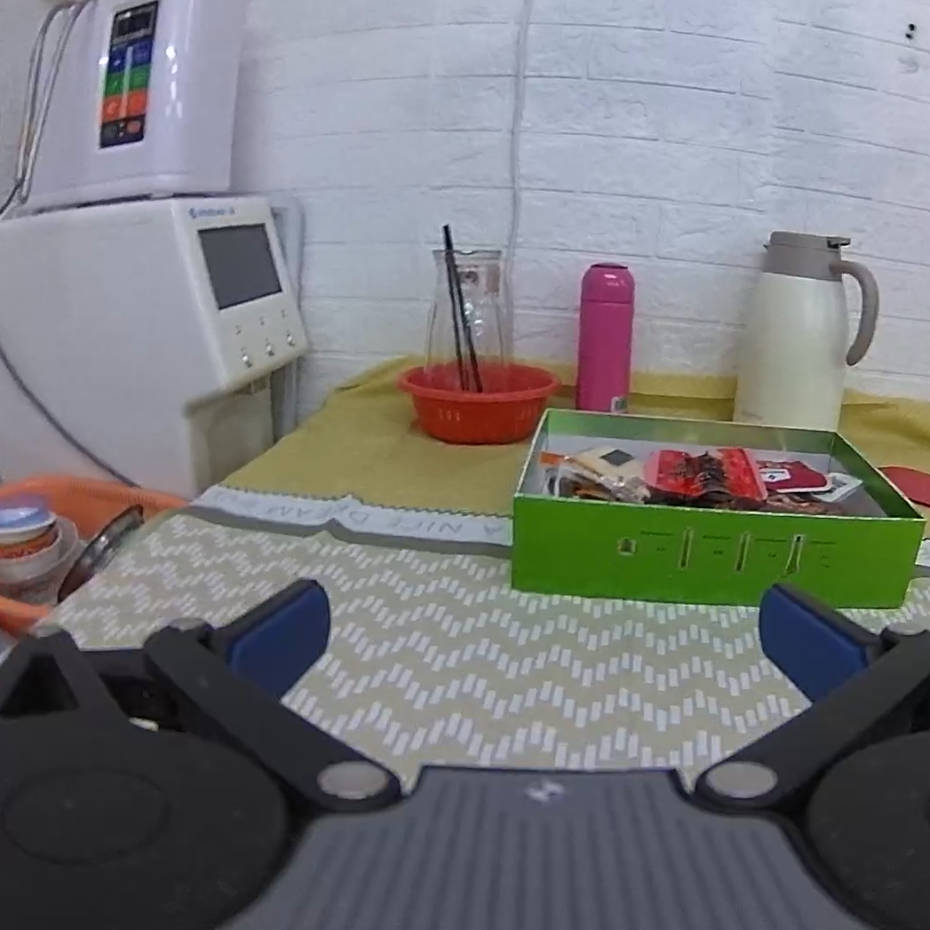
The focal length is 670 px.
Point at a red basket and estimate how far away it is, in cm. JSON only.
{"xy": [503, 415], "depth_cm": 69.8}
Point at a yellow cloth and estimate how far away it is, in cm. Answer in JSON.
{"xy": [364, 447], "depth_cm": 68.5}
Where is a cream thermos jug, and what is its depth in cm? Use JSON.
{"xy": [794, 362], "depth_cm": 70.8}
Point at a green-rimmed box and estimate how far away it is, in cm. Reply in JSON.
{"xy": [572, 547], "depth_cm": 41.5}
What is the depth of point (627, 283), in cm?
73.9
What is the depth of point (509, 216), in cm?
80.6
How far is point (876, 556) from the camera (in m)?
0.40
